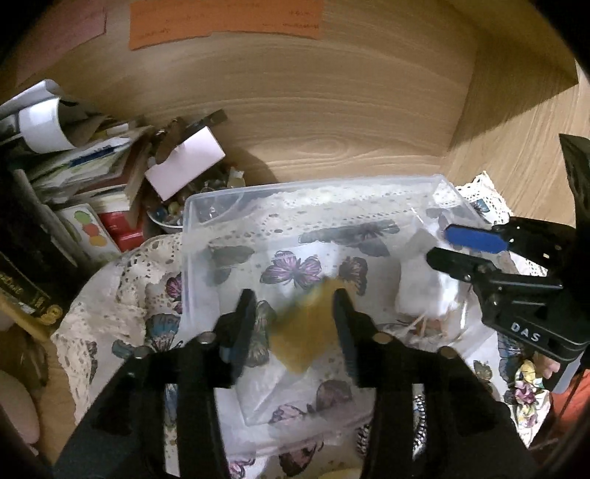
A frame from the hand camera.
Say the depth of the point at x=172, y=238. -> 17.0 centimeters or so.
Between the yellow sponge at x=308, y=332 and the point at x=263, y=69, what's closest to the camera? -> The yellow sponge at x=308, y=332.
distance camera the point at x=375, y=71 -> 22.4 centimeters.
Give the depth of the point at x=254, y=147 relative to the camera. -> The depth is 26.3 centimeters.
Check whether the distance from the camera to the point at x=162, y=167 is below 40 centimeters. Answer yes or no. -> yes
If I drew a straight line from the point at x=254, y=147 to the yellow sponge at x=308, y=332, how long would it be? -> Roughly 21.9 centimeters.
